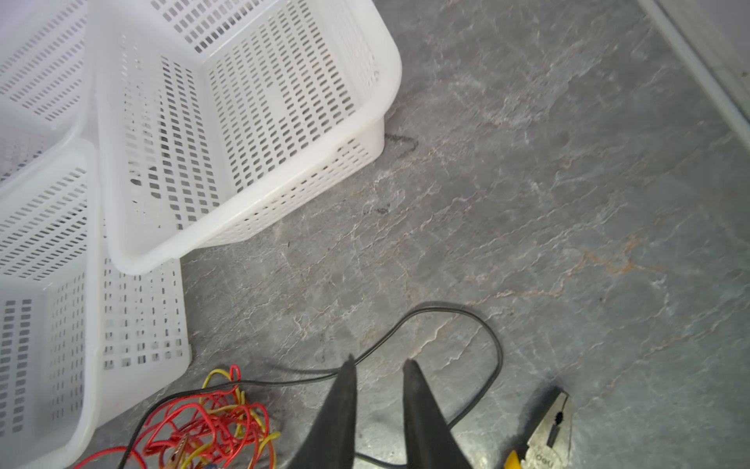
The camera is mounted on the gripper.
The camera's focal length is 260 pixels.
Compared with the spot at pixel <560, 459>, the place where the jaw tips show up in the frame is higher.
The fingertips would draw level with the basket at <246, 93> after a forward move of 318 millimeters.
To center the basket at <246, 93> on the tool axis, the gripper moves 169 millimeters to the left and 77 millimeters up.
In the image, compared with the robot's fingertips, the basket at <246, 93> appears higher.
